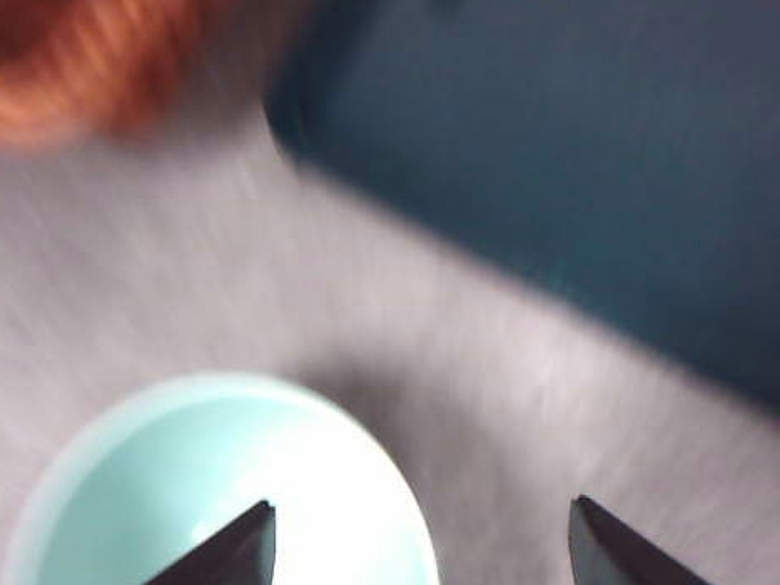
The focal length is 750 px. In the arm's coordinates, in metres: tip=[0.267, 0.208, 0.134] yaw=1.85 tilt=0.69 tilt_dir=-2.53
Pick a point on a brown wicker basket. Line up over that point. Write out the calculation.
Brown wicker basket: at (102, 24)
Going straight down, the gripper lands at: (516, 541)
Gap right in the picture ≈ -0.113 m
Gap up in the picture ≈ 0.149 m
Picture right, in the arm's axes = (cos(yaw), sin(yaw)) = (cos(1.85), sin(1.85)) = (-0.276, 0.961)
Picture up, in the arm's axes = (-sin(yaw), cos(yaw)) = (-0.961, -0.276)
Move = gap right × picture right + gap up × picture up = -0.113 × (-0.276, 0.961) + 0.149 × (-0.961, -0.276) = (-0.112, -0.150) m
New position = tip + move = (0.267, 0.208) + (-0.112, -0.150) = (0.155, 0.058) m
Length of the move = √((-0.112)² + (-0.150)²) = 0.187 m
Lined up before the move (within 0.02 m)? 0.187 ≥ 0.02, so no
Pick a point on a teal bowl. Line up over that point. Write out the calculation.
Teal bowl: at (199, 447)
Going straight down, the gripper lands at: (516, 541)
Gap right in the picture ≈ -0.094 m
Gap up in the picture ≈ 0.026 m
Picture right, in the arm's axes = (cos(yaw), sin(yaw)) = (cos(1.85), sin(1.85)) = (-0.276, 0.961)
Picture up, in the arm's axes = (-sin(yaw), cos(yaw)) = (-0.961, -0.276)
Move = gap right × picture right + gap up × picture up = -0.094 × (-0.276, 0.961) + 0.026 × (-0.961, -0.276) = (0.001, -0.098) m
New position = tip + move = (0.267, 0.208) + (0.001, -0.098) = (0.268, 0.110) m
Length of the move = √(0.001² + (-0.098)²) = 0.098 m
Lined up before the move (within 0.02 m)? 0.098 ≥ 0.02, so no
